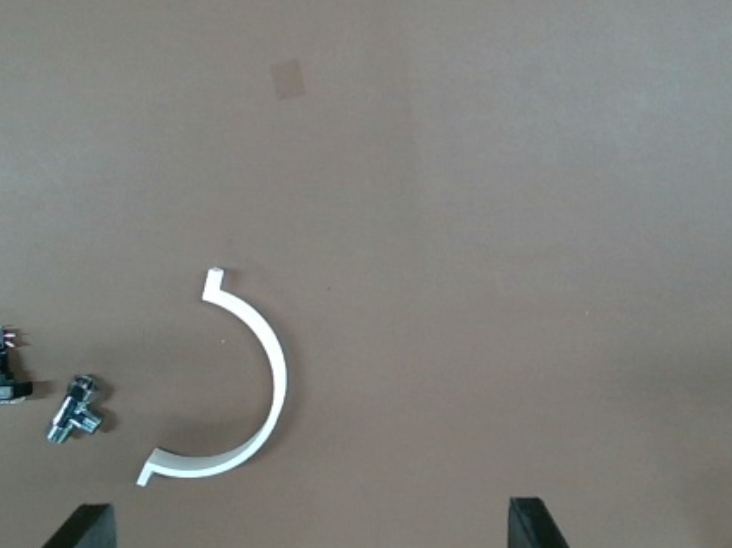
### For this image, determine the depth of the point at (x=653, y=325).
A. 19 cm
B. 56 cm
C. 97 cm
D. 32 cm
B

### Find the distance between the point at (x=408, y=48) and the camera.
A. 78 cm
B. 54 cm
B

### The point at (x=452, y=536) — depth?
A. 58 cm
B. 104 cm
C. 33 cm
A

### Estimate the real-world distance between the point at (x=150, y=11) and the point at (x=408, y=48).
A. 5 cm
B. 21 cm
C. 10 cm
B

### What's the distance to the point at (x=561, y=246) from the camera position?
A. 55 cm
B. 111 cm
A

